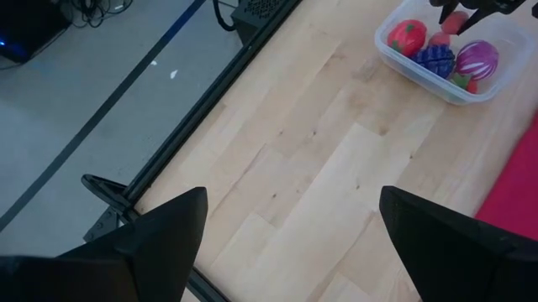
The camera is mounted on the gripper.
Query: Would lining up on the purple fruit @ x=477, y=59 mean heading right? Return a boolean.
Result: true
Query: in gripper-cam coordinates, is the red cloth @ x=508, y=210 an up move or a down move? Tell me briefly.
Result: Nudge it down.
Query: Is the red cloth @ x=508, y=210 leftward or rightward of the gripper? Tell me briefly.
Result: Should be right.
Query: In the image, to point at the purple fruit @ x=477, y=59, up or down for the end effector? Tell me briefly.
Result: Move up in the image.
